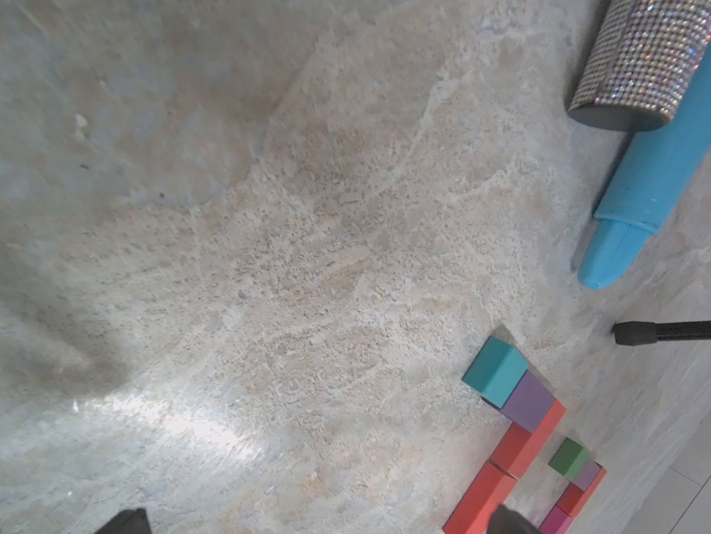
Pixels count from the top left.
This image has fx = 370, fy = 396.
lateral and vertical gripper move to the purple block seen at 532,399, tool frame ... 13.5 cm right; 6.2 cm down.
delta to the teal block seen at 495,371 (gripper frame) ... 9.5 cm right; 2.8 cm down; 10.2 cm forward.
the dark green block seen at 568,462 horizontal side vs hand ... Right.
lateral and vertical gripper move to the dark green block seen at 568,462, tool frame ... 22.0 cm right; 16.7 cm down.
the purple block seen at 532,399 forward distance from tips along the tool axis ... 12.2 cm.
